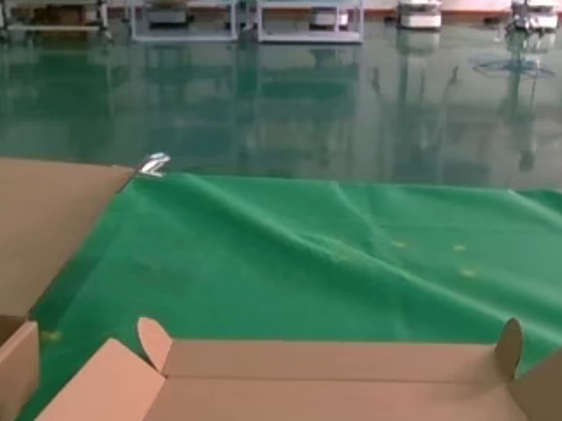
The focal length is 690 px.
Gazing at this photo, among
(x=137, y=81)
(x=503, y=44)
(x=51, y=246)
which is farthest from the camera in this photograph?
(x=503, y=44)

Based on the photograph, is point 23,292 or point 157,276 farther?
point 157,276

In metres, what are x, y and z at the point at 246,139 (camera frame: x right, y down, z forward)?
(-0.146, -0.308, 2.957)

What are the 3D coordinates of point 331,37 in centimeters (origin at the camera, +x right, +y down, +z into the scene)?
(33.5, -115.8, 455.3)

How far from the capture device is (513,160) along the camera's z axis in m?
2.780

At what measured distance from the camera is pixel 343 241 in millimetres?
658

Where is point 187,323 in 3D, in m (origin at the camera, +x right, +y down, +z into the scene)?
(-0.072, 0.086, 0.532)

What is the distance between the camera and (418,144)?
2.949 metres

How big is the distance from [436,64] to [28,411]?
3959 millimetres

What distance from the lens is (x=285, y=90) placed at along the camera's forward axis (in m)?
3.665

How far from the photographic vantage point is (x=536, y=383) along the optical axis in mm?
408

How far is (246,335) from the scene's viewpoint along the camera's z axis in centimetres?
51.7

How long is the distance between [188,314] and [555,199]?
426 mm

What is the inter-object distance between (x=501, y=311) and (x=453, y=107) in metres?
3.034

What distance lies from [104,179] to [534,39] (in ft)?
14.705

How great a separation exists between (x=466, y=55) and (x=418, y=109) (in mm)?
1111

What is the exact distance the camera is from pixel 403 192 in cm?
77.3

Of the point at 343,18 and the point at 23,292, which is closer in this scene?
the point at 23,292

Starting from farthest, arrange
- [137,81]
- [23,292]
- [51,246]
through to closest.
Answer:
[137,81], [51,246], [23,292]

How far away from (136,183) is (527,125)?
2761 mm

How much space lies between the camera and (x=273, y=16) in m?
4.741

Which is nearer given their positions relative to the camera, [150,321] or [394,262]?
[150,321]

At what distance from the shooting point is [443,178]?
2628 millimetres
